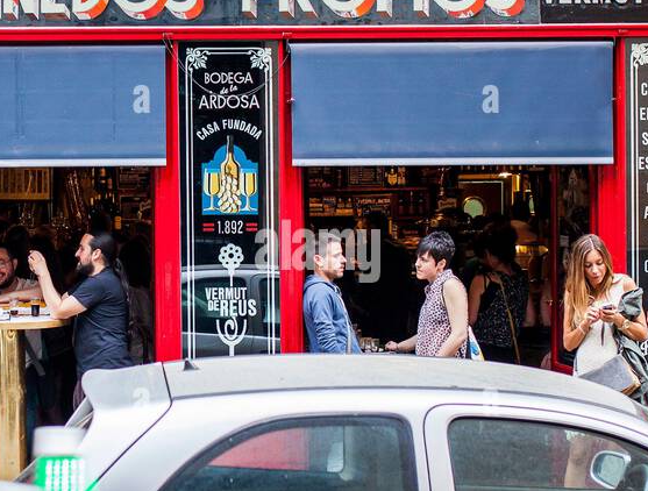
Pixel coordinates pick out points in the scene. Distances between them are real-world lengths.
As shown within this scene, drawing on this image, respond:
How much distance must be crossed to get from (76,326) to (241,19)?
8.44 feet

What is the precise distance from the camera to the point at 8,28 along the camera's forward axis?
369 inches

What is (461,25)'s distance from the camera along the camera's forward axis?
9492mm

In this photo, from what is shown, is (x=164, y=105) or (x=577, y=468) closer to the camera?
(x=577, y=468)

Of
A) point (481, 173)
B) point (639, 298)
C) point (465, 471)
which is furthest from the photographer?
point (481, 173)

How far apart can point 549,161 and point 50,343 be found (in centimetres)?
424

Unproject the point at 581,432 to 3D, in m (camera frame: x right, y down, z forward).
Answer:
(0.87, 0.63, 4.25)

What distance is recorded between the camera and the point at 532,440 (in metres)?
4.27

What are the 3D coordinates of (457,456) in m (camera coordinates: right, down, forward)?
(0.45, 0.70, 4.18)

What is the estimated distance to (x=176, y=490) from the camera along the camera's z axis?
13.4 ft

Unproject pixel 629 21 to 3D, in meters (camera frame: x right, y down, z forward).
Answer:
(2.28, -1.66, 9.52)

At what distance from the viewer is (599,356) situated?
7.93 meters

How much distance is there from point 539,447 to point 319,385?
776 millimetres

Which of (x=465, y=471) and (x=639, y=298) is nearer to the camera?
(x=465, y=471)

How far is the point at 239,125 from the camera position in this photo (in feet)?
31.1

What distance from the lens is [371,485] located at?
4.13 m

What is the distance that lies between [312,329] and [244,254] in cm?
108

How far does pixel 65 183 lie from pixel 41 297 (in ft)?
5.42

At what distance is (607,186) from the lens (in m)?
9.55

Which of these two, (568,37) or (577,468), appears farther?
(568,37)

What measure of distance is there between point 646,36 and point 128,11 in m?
3.85

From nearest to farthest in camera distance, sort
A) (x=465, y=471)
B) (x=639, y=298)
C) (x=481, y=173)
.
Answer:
(x=465, y=471) → (x=639, y=298) → (x=481, y=173)

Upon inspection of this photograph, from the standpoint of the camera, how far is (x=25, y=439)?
9.54 meters
